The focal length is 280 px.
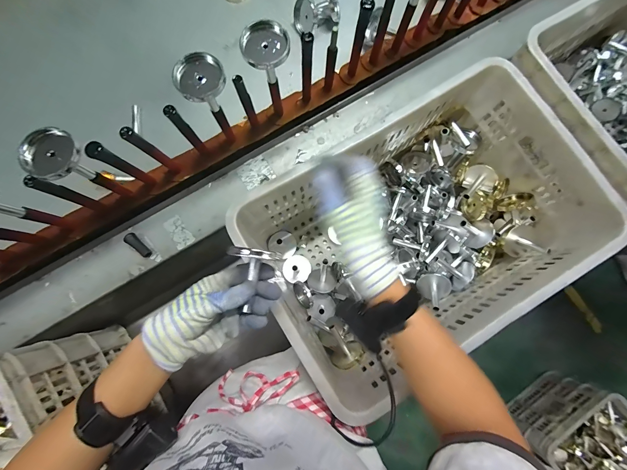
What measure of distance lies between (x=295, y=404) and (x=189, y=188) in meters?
0.405

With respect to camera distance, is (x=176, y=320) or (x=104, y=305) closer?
(x=176, y=320)

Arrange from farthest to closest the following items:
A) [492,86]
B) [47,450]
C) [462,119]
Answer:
[462,119], [492,86], [47,450]

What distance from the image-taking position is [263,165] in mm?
548

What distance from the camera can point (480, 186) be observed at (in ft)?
1.887

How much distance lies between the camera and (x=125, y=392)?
294 mm

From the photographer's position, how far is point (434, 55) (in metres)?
0.586

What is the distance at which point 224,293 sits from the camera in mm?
311

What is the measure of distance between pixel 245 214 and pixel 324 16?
439 millimetres

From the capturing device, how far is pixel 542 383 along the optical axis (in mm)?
1133

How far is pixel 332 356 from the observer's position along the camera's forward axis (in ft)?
1.918

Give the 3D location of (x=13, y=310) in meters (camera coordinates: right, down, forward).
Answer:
(-0.532, 0.134, 0.502)

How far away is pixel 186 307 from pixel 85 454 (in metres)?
0.176

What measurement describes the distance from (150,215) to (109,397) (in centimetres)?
32.0

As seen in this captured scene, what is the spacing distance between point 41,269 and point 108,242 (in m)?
0.114

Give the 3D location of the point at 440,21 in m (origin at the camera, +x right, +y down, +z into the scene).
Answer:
(0.248, -0.416, 0.552)

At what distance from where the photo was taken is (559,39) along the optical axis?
1.866ft

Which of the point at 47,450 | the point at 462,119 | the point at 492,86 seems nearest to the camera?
the point at 47,450

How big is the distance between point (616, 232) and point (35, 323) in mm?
963

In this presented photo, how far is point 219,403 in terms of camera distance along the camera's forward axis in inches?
15.15

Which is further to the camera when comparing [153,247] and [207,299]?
[153,247]

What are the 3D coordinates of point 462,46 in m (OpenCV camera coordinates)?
(0.312, -0.393, 0.592)

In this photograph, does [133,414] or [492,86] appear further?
[492,86]
